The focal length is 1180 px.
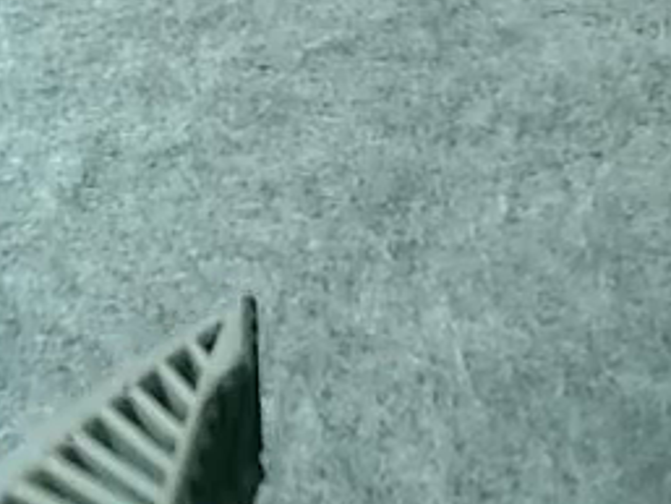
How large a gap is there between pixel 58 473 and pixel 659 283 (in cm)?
16.4

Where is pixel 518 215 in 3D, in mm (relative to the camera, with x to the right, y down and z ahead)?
(39, -8, 249)

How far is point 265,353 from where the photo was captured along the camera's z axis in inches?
9.89

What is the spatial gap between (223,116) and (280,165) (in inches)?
0.79

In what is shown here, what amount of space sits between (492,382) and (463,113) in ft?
0.199

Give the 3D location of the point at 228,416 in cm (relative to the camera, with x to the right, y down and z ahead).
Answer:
(-1.0, 1.5, 11.2)

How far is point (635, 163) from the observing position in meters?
0.247

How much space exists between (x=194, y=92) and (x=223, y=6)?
2.4 centimetres

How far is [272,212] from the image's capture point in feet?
0.857

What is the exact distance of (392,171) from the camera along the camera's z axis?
0.848 ft

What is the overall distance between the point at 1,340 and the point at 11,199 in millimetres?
33

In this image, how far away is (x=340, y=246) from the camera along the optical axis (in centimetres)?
25.5

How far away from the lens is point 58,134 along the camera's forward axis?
0.281 meters

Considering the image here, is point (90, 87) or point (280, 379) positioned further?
point (90, 87)

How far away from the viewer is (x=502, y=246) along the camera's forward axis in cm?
24.7

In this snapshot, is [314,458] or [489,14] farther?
[489,14]

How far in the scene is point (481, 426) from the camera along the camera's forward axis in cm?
23.6

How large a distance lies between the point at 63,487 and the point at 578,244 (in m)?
0.163

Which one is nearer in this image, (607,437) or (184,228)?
(607,437)

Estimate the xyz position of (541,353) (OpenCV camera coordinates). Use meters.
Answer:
(0.041, 0.020, 0.238)

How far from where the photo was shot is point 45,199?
0.902 ft
